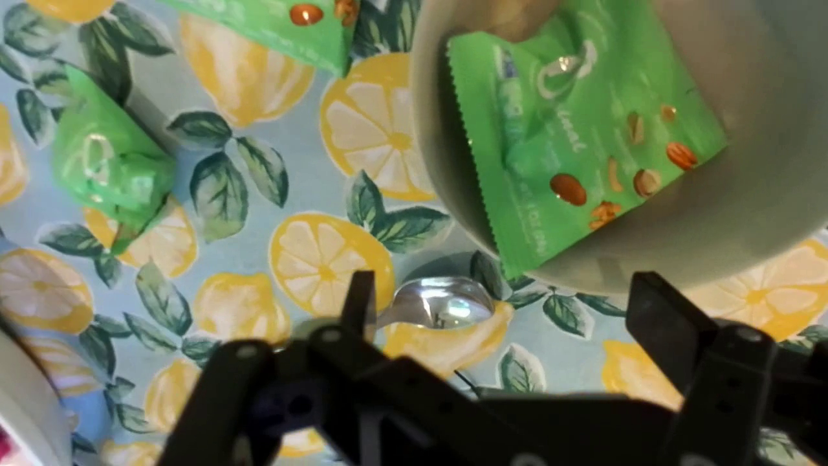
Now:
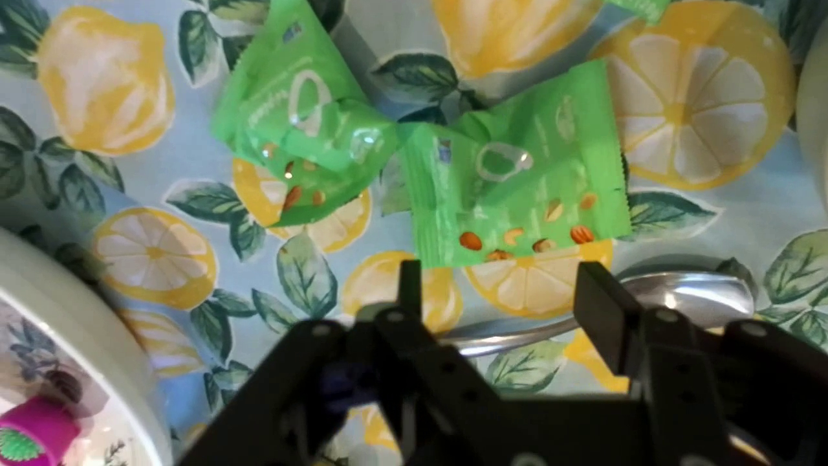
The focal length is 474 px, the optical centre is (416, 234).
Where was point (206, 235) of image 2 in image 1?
[76, 268]
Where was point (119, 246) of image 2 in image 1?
[10, 282]
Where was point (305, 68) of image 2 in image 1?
[91, 132]
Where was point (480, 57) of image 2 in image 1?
[242, 111]
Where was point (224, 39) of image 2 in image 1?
[51, 109]
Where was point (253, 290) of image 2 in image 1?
[125, 313]
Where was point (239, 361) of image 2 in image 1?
[123, 377]
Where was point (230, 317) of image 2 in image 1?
[112, 338]
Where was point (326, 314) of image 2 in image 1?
[187, 331]
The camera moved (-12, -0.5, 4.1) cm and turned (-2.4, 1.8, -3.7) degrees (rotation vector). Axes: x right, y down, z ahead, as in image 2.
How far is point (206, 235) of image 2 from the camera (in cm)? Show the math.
Same point in image 1: (76, 268)
Lens distortion: small
Without the rotation = (76, 268) rotated by (2.4, -1.8, 3.7) degrees = (52, 226)
Shift in x = 52 − 206 = -154 px
Pixels from centre = 52 − 416 = -364 px
Depth = (focal length × move right − pixels from centre × move ahead) / shift = (474 × (-12) − (-364) × 4.1) / (-154) = (-5688 − (-1492.4)) / (-154) = -4195.6 / (-154) = 27.2 cm
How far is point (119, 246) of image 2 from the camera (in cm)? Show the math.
Same point in image 1: (10, 282)
Lens distortion: small
Without the rotation = (10, 282) rotated by (2.4, -1.8, 3.7) degrees = (-17, 236)
Shift in x = -17 − 119 = -136 px
Pixels from centre = -17 − 416 = -433 px
Depth = (focal length × move right − pixels from centre × move ahead) / shift = (474 × (-12) − (-433) × 4.1) / (-136) = (-5688 − (-1775.3)) / (-136) = -3912.7 / (-136) = 28.8 cm
